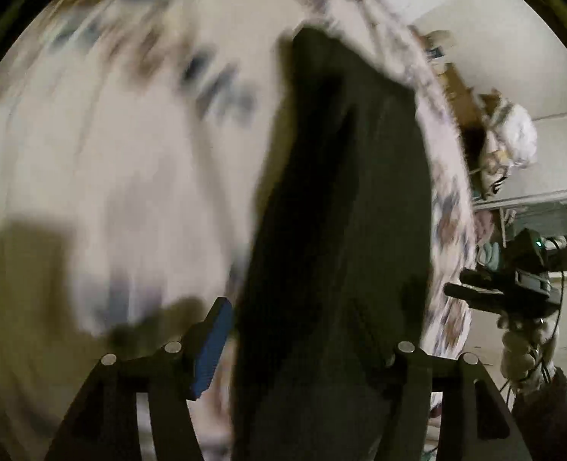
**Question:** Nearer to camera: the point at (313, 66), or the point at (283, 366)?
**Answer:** It looks like the point at (283, 366) is nearer.

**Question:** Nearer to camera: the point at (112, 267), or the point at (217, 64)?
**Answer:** It looks like the point at (112, 267) is nearer.

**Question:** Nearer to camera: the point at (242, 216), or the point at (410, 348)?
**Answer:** It looks like the point at (410, 348) is nearer.

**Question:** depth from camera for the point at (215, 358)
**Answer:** 8.1 centimeters.

